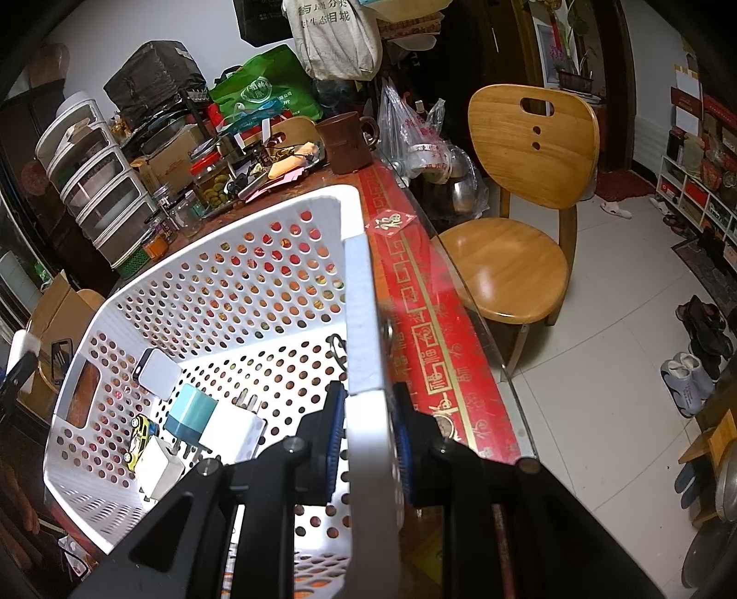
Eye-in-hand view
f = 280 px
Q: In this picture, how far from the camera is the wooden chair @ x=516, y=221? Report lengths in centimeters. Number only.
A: 82.6
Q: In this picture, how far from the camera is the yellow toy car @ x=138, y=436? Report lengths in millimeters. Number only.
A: 203
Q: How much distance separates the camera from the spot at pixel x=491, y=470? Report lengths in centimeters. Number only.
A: 6.8
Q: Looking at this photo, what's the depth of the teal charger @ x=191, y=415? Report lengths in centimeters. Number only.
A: 18.4
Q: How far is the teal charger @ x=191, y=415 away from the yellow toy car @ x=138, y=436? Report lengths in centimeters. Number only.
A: 10.8
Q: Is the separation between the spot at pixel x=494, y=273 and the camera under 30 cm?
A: No.
